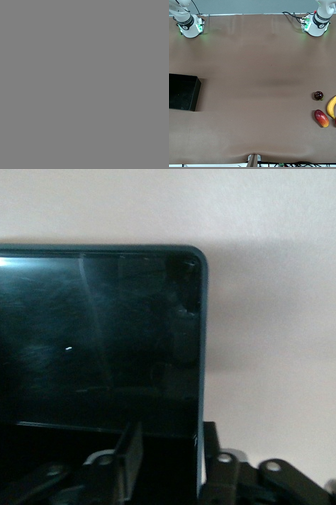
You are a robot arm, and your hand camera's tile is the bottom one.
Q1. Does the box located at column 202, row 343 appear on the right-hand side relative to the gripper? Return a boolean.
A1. True

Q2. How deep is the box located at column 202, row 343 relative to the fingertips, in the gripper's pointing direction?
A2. 0.053 meters.

